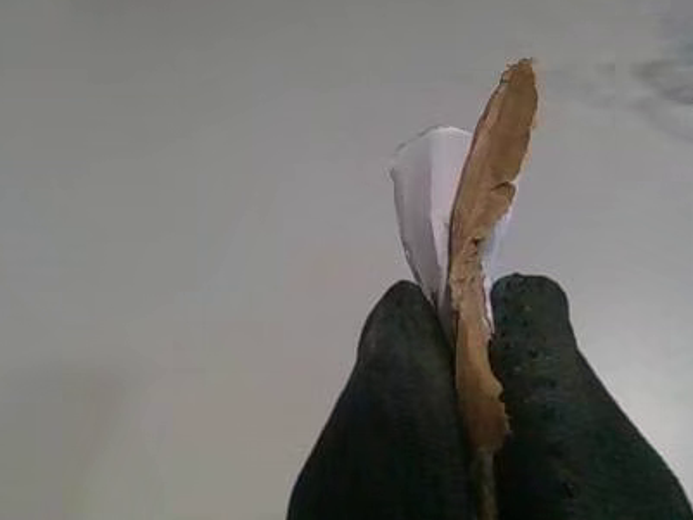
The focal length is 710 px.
### Measure the straight-line distance from point <467, 196> to the thin brown-and-white scrap at pixel <479, 197>. I need it in cm.
0.2

### depth from camera for the thin brown-and-white scrap at pixel <479, 197>
I need it in cm.
8.6

### I'd like the distance from the camera to point <643, 135>. I need it in cm.
33.1

